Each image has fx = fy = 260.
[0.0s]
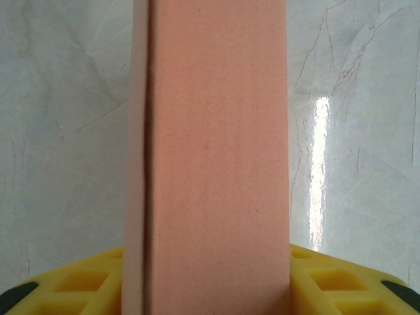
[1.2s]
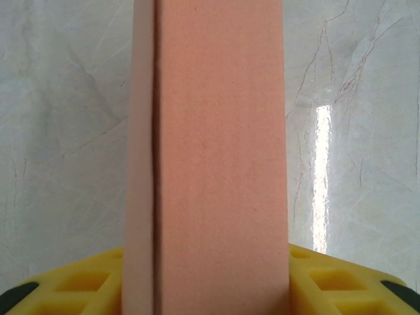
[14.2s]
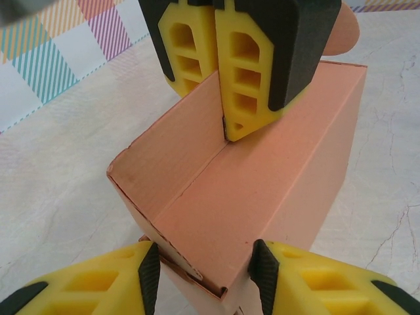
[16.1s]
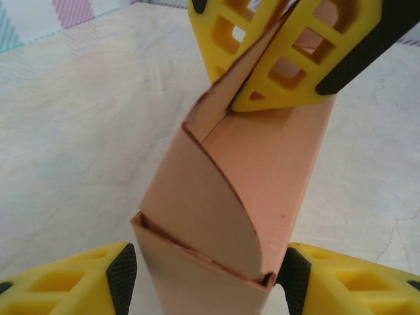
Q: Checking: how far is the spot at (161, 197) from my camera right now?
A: About 6.4 centimeters from the camera.
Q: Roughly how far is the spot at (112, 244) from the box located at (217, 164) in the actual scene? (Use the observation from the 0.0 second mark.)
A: Close to 12.6 centimeters.
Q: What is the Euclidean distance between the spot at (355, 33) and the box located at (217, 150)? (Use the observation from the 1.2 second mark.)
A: 18.2 centimeters
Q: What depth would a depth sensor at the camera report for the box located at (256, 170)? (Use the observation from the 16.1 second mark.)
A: 8.3 centimeters or so.
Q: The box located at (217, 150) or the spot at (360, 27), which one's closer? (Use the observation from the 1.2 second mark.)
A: Looks like the box located at (217, 150).
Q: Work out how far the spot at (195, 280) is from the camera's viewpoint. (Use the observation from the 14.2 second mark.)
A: About 8.5 centimeters from the camera.
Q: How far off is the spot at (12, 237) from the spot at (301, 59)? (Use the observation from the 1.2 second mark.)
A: I get 22.0 centimeters.
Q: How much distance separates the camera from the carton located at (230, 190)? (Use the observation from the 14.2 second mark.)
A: The depth is 10.3 centimeters.
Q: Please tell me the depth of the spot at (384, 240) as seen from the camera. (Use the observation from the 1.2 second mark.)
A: Depth: 16.5 centimeters.
